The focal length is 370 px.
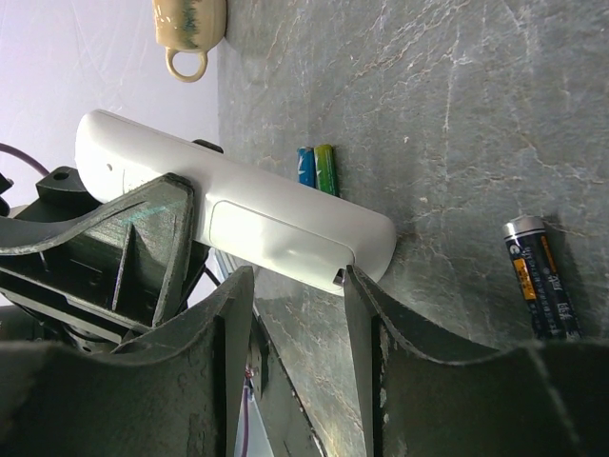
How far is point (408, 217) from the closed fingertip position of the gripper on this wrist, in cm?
5.0

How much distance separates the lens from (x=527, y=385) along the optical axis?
3.6 centimetres

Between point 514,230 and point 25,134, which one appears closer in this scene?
point 514,230

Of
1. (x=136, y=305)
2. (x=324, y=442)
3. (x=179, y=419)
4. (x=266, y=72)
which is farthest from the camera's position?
(x=266, y=72)

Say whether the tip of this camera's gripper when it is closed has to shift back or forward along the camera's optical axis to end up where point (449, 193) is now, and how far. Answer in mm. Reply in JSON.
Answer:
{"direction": "back", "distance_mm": 22}

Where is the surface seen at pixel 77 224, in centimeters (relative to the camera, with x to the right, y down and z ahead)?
(-9.8, -0.2, 16.0)

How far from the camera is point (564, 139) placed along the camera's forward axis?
8.9 centimetres

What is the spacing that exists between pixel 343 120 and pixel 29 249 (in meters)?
0.162

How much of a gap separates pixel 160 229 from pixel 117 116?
0.166 ft

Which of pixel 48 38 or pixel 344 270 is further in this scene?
pixel 48 38

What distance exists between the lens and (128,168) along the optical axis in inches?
5.89

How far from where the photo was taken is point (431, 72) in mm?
131

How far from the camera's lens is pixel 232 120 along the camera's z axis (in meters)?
0.492

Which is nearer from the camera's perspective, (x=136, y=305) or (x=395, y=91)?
(x=395, y=91)

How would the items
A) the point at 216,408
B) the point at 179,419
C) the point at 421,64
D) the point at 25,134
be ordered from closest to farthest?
1. the point at 179,419
2. the point at 216,408
3. the point at 421,64
4. the point at 25,134

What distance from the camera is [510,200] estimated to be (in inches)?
4.12

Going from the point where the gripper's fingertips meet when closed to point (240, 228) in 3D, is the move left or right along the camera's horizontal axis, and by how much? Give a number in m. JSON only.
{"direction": "left", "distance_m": 0.023}

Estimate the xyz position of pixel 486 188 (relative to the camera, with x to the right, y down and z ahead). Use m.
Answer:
(0.056, -0.012, 0.112)

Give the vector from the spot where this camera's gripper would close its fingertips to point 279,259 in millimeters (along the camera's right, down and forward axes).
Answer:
(-8, -6, 7)

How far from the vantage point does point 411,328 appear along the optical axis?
85mm

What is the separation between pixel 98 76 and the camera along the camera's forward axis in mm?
592

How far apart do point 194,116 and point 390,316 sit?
0.632 meters

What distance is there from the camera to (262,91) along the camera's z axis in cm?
34.3

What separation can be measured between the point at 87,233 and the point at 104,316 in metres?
0.042

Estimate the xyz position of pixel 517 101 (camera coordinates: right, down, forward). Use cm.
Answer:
(5.8, -3.5, 10.0)

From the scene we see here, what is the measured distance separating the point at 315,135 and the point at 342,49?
55 mm

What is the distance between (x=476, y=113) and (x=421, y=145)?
0.090 feet
